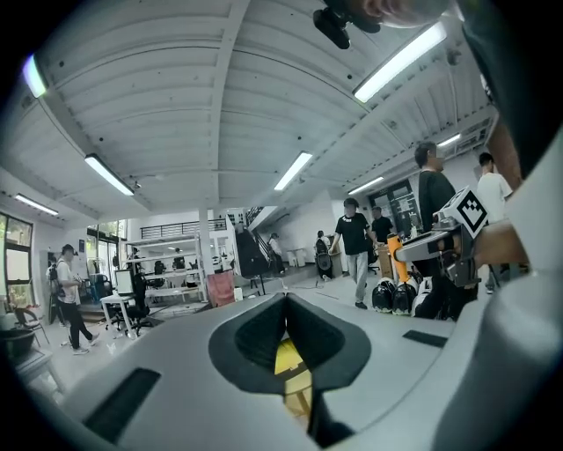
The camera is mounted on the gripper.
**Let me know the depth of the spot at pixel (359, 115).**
156.1 centimeters

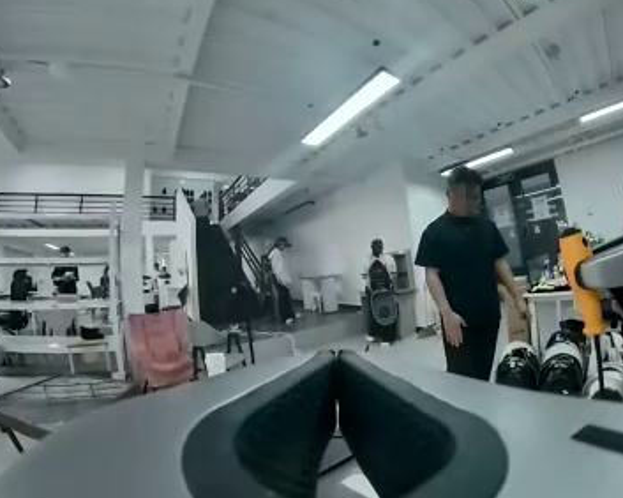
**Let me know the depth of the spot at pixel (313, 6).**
137.1 centimeters

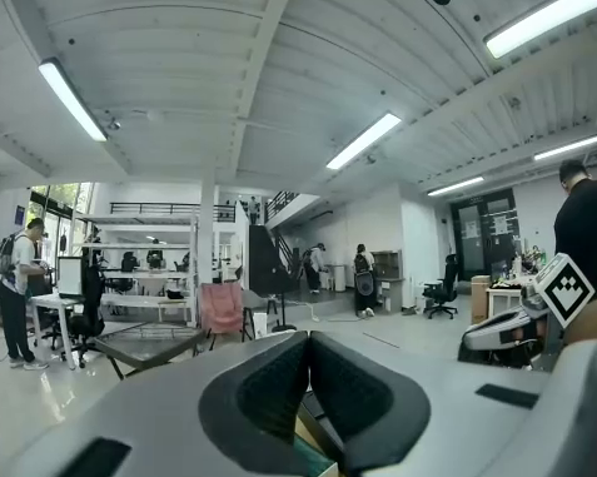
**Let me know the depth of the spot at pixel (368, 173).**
358.3 centimeters

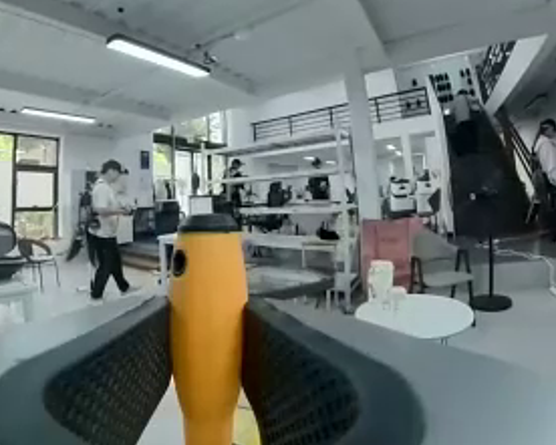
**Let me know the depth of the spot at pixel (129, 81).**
371.3 centimeters

